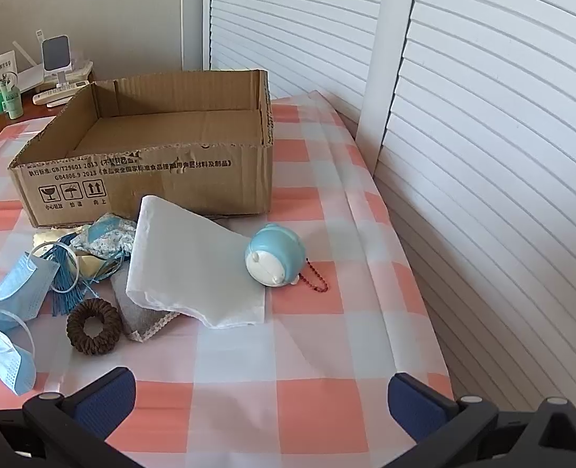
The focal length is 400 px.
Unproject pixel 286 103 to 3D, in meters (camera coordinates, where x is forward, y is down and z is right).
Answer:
(0.627, -0.217, 0.000)

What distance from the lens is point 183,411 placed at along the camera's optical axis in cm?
22.5

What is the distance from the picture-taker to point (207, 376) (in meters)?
0.248

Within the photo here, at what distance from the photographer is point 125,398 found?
4.80 inches

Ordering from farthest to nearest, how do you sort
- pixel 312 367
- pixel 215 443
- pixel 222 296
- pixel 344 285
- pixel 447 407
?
pixel 344 285 > pixel 222 296 > pixel 312 367 > pixel 215 443 > pixel 447 407

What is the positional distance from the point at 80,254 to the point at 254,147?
0.564 ft

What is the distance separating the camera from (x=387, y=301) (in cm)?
31.2

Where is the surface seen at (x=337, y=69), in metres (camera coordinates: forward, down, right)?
(0.594, -0.267, 0.082)

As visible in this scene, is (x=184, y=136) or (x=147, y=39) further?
(x=147, y=39)

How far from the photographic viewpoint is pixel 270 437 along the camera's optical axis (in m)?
0.216

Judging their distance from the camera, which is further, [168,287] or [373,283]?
[373,283]

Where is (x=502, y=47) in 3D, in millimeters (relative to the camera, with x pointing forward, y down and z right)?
(305, -183, 204)

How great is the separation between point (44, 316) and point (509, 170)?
1.452ft

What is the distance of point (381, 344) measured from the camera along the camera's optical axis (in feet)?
0.918

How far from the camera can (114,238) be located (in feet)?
0.956

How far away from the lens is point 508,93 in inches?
12.52

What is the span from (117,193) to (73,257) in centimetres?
7.6

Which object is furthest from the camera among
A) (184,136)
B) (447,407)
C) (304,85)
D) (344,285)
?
(304,85)

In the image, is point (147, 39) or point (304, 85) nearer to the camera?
point (304, 85)

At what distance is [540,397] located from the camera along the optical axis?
13.73 inches

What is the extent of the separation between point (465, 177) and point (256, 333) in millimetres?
283

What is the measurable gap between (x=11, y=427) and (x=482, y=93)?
0.426 m

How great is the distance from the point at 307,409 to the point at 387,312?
0.353 ft
